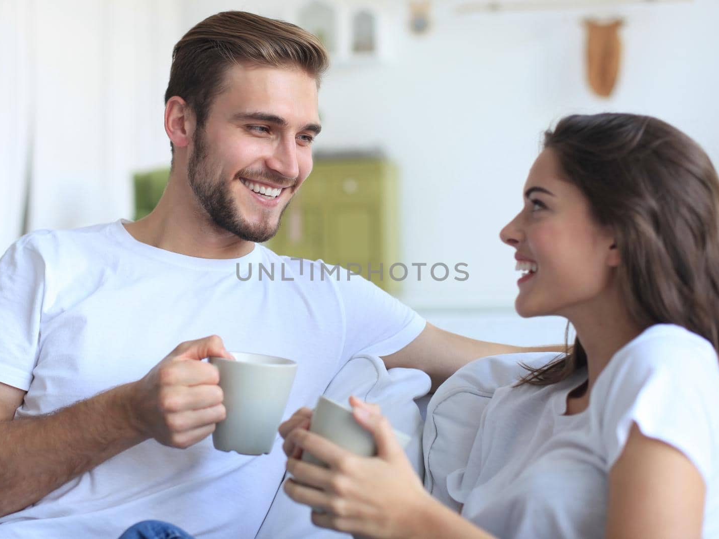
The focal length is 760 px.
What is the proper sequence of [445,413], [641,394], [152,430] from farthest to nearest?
[445,413] → [152,430] → [641,394]

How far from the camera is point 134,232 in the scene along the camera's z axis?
1515mm

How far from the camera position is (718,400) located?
2.75ft

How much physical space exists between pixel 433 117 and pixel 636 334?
501 centimetres

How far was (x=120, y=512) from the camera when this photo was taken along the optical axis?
121 centimetres

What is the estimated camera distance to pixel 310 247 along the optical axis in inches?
222

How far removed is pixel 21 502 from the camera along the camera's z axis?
1185 millimetres

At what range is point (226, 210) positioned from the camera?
150 cm

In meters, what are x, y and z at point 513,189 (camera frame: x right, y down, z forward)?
(1.16, -0.60, 5.72)

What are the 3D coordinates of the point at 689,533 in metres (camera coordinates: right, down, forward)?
(0.33, 0.26, 0.76)

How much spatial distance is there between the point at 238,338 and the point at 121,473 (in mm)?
304

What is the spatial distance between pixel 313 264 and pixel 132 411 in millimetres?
576

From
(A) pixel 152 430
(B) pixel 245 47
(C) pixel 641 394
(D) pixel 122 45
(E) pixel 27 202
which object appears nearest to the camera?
(C) pixel 641 394

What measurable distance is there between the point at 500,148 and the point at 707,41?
1582 mm

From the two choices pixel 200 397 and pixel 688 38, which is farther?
pixel 688 38

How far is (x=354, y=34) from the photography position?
5852 mm

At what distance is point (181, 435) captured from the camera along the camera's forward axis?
0.97m

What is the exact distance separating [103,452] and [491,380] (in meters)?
0.64

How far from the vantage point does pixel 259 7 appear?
19.3ft

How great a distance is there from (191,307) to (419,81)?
474 cm

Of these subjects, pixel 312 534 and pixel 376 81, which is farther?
pixel 376 81

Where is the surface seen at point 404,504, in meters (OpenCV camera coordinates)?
(0.05, 0.25, 0.79)

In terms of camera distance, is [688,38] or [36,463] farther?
[688,38]
